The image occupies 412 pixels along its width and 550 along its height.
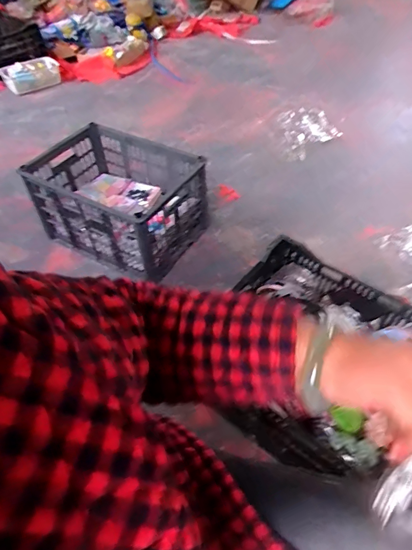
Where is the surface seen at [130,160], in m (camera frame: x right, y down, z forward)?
(-0.268, -0.407, 1.370)

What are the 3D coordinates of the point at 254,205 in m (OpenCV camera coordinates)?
(0.179, -0.255, 1.417)

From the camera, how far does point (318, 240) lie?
1.276 metres

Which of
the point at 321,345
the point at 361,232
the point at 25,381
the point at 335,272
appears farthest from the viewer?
the point at 361,232

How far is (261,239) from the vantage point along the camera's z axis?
1324 millimetres

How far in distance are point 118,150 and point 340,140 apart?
95.8cm

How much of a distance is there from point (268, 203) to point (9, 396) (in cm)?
132.1

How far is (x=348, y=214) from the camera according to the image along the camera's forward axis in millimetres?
1361

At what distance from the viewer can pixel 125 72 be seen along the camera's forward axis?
2.498 m

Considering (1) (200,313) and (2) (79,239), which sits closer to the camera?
(1) (200,313)

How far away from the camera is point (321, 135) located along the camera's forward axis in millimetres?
1705

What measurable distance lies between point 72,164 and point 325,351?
49.56 inches

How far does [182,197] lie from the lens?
114.2 cm

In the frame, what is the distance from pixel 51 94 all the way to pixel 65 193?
4.976 feet

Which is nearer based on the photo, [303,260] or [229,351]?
[229,351]

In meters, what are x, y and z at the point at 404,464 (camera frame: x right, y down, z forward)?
(0.138, 0.132, 0.268)

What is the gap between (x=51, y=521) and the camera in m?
0.168

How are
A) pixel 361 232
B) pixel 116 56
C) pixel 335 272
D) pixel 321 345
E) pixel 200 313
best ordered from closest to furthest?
pixel 321 345 → pixel 200 313 → pixel 335 272 → pixel 361 232 → pixel 116 56

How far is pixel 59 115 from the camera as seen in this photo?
2.362 m

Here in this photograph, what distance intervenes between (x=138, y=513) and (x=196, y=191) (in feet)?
3.594

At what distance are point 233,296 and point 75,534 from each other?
0.725ft

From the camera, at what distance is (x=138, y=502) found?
191mm

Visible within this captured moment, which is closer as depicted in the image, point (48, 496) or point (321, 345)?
point (48, 496)
